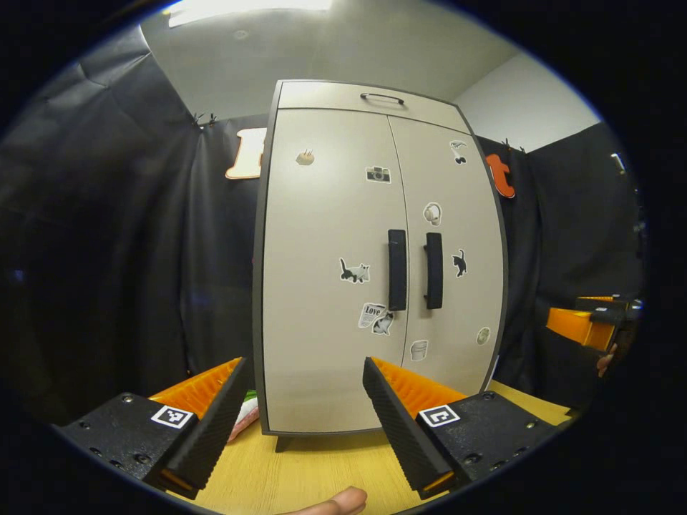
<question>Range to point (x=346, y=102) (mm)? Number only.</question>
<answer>413</answer>
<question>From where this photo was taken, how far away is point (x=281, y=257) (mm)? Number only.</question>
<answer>349</answer>
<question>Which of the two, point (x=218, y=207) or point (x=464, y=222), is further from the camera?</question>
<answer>point (x=218, y=207)</answer>
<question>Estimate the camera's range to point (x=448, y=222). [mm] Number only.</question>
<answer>408</answer>
